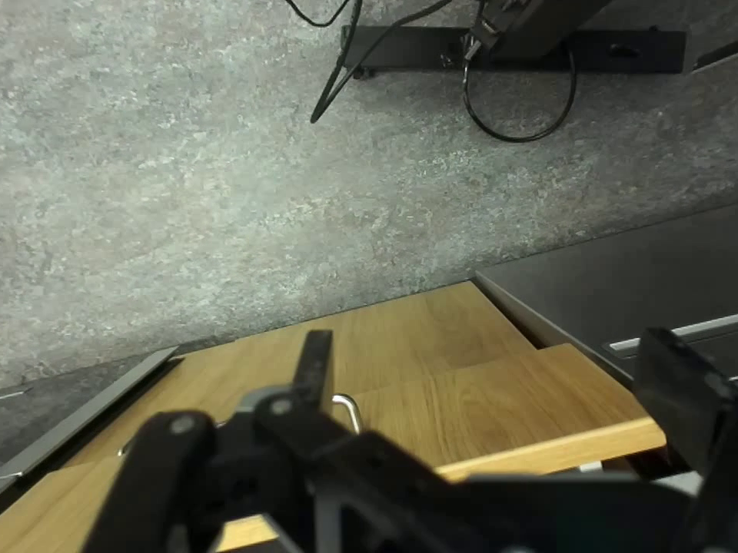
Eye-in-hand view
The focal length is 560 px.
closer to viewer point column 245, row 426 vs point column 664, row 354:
point column 245, row 426
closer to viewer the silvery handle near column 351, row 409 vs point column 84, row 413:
the silvery handle near column 351, row 409
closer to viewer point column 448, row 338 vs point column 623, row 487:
point column 623, row 487
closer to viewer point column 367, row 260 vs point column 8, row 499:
point column 8, row 499
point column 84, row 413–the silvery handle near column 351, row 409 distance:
49.1 cm
